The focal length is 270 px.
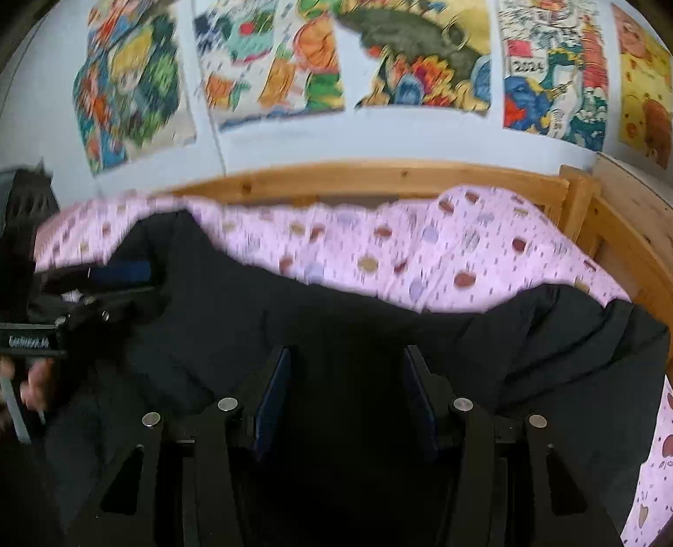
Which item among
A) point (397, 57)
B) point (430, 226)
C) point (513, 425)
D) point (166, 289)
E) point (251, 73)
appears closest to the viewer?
point (513, 425)

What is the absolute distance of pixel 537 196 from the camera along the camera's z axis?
14.04 inches

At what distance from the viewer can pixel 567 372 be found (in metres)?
0.092

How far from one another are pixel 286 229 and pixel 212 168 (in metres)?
0.362

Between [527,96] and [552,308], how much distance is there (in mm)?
430

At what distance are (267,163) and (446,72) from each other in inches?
14.54

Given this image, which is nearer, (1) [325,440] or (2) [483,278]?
(1) [325,440]

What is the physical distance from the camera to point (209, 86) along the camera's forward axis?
38.9 centimetres

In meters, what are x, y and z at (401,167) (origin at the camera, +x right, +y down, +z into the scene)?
(0.100, -0.165, 0.391)

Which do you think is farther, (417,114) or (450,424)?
(417,114)

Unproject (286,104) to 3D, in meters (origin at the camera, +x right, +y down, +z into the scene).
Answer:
(-0.089, -0.300, 0.406)

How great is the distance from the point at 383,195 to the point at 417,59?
0.249 meters

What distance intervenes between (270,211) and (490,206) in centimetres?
25.7

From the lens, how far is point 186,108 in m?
0.421

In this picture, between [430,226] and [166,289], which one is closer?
[166,289]

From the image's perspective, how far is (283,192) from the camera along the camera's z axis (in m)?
0.453

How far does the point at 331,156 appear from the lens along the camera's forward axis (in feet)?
1.514

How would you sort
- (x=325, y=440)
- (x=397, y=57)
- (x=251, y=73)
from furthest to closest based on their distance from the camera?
(x=251, y=73)
(x=397, y=57)
(x=325, y=440)

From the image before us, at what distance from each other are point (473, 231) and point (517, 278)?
2.69 inches

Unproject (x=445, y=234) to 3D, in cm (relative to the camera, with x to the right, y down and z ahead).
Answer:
(10.2, -3.8, 24.0)

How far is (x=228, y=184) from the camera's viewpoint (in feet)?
1.511

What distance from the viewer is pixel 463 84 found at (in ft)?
1.079

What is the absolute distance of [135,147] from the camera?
19.03 inches
